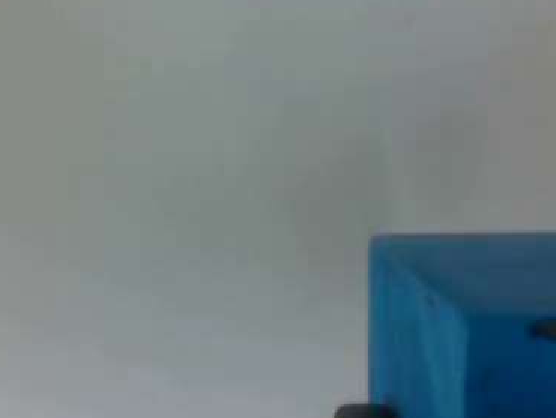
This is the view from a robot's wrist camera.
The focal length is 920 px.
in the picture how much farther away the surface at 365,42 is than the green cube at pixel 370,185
There isn't a green cube in this view.

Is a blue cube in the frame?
Yep.

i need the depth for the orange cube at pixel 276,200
This photo doesn't show any orange cube.

